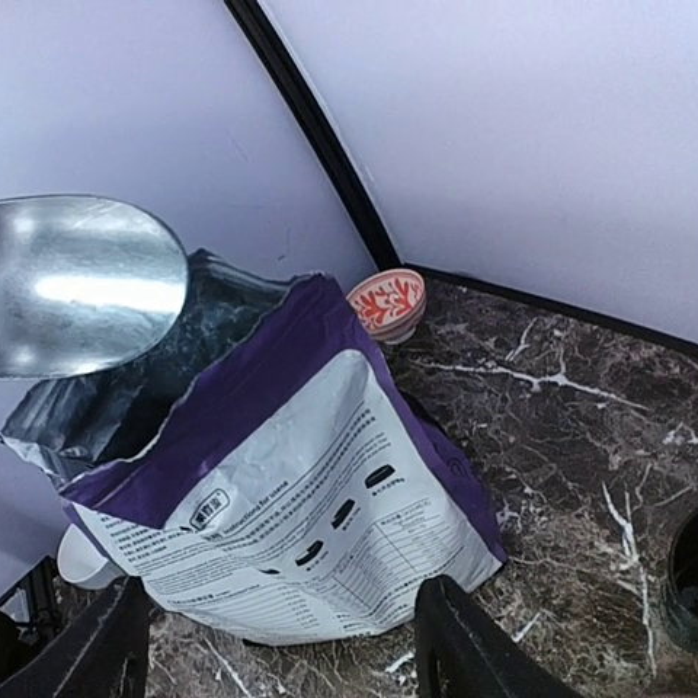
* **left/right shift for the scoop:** left: 0.073 metres
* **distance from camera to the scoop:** 0.137 metres
